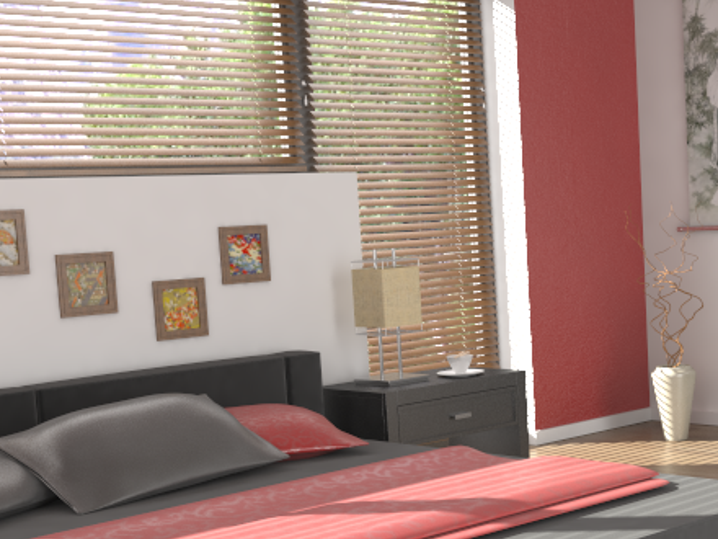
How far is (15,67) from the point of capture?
4985 mm

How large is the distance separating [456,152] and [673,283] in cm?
108

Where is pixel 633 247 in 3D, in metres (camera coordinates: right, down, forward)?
(1.29, -0.11, 6.72)

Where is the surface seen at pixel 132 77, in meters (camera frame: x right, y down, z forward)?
(-0.78, -0.66, 5.28)

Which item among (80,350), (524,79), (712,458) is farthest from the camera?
(524,79)

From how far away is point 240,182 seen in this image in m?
5.21

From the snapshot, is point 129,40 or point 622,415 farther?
point 622,415

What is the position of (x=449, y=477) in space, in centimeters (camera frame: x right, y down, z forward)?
(23, 53, 368)

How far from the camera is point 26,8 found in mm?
5043

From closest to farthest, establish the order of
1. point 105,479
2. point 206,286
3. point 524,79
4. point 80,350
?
point 105,479, point 80,350, point 206,286, point 524,79

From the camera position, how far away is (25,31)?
503 centimetres

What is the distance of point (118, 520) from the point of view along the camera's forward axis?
138 inches

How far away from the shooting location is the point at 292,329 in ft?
17.5

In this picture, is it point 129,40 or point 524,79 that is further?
point 524,79

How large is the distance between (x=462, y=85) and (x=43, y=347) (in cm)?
234

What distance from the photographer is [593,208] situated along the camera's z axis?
6.54 metres

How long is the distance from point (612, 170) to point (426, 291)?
115 cm

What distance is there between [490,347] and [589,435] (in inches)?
24.3

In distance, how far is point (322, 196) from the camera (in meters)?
5.43

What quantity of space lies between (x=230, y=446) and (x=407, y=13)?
2.51 metres

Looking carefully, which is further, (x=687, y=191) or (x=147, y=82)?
(x=687, y=191)

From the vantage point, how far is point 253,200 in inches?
206

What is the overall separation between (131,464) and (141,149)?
1645mm
